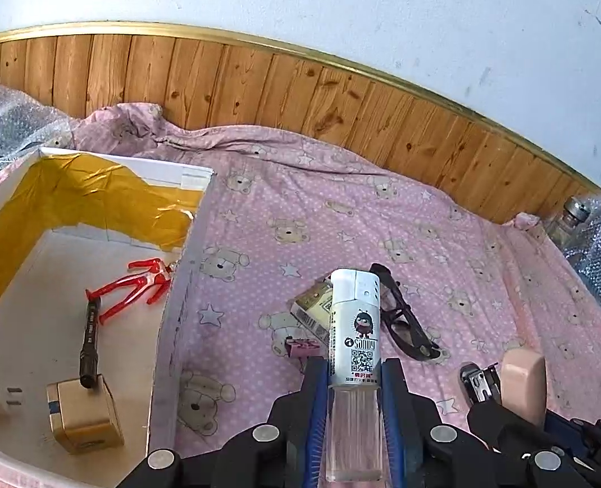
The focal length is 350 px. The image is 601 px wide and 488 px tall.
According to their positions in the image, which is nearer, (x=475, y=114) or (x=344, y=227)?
(x=344, y=227)

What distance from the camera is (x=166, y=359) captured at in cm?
20.0

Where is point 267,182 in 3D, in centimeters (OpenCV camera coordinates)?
(-5.6, -10.3, 57.0)

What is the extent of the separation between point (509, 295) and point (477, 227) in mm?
206

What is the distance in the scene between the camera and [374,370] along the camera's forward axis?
114 mm

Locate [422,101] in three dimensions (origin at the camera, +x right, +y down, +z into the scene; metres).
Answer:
(0.226, -0.283, 0.603)

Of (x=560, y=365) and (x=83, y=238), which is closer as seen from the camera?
(x=83, y=238)

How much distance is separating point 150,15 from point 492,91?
680 mm

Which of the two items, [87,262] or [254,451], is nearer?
[254,451]

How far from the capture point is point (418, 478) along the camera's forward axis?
0.194 feet

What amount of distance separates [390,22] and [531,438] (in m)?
0.64

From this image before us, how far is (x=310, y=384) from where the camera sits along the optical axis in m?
0.10

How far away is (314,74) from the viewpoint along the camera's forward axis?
0.57m

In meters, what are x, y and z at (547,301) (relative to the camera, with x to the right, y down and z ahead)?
(0.486, 0.105, 0.549)

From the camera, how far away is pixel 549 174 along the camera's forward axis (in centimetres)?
68.6

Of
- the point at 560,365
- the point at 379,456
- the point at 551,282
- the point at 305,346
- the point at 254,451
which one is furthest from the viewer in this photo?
the point at 551,282

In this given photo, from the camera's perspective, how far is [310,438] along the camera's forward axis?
0.250 ft

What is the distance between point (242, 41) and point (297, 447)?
2.041 feet

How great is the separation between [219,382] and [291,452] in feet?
0.81

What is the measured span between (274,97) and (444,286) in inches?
17.58

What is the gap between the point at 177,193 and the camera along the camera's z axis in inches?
14.04

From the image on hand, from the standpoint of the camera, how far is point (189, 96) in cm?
58.5

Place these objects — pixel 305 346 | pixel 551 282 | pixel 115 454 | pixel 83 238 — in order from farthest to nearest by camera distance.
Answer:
pixel 551 282, pixel 83 238, pixel 305 346, pixel 115 454
